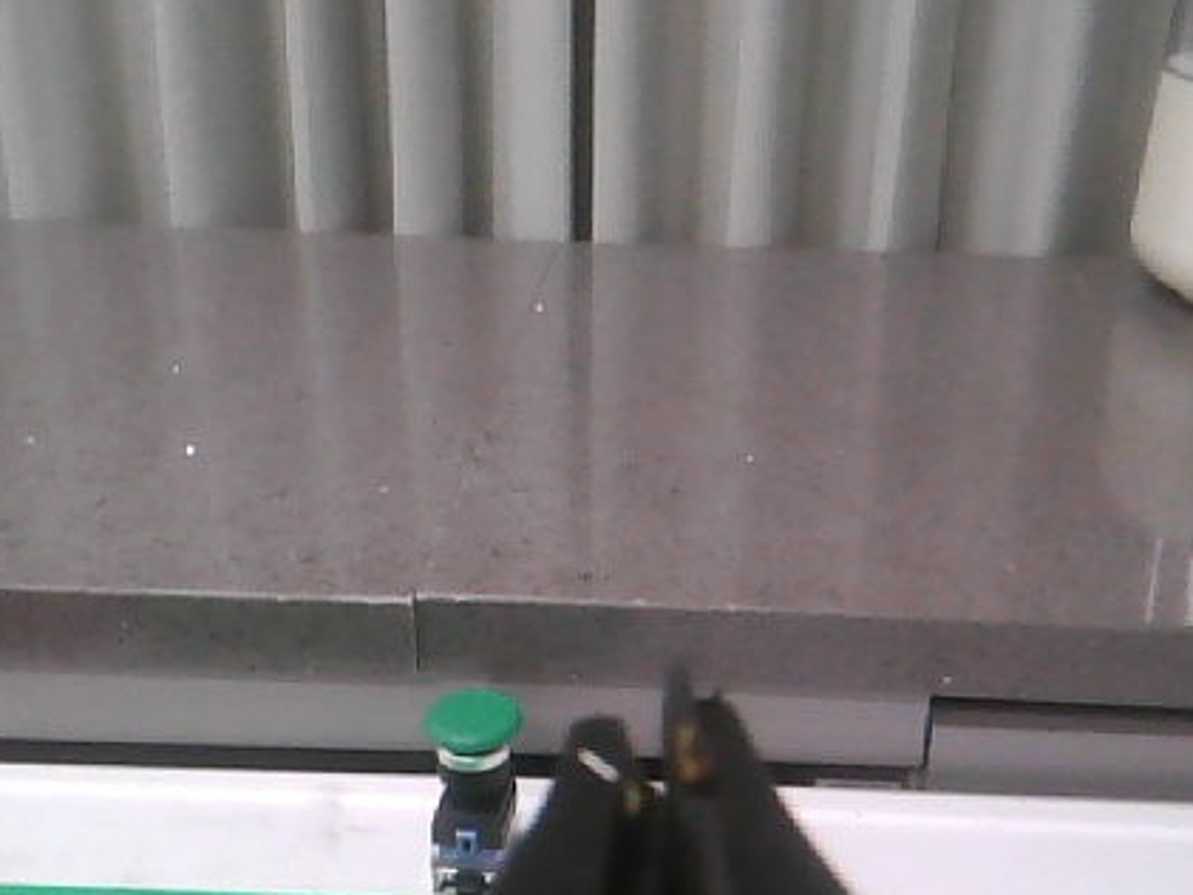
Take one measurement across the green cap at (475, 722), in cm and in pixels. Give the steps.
Physical span ~ 3.7 cm
Endpoints: (426, 722), (522, 722)
Span in the image = 522 - 426 = 96 px
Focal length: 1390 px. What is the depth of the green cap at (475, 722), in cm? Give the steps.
Distance from the camera = focal length * physical span / span in the image = 1390 * 3.7 / 96 = 53.6 cm
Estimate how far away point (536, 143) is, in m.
1.154
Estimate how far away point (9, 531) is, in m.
0.637
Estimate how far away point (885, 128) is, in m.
1.132
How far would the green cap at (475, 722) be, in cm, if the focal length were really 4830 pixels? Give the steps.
Distance from the camera = focal length * physical span / span in the image = 4830 * 3.7 / 96 = 186.2 cm
